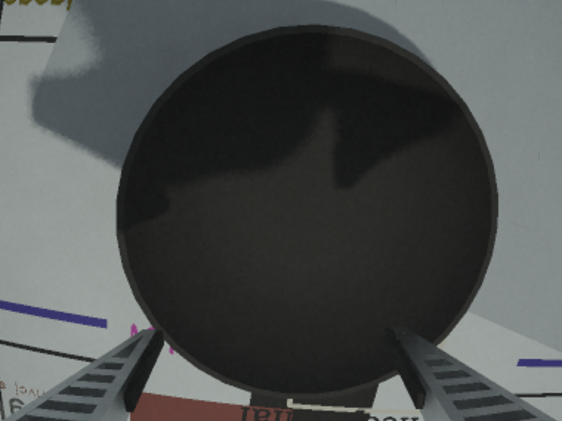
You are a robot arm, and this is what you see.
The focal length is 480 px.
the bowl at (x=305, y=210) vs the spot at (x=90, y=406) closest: spot at (x=90, y=406)
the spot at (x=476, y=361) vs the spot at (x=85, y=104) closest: spot at (x=85, y=104)
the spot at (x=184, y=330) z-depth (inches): 7.7
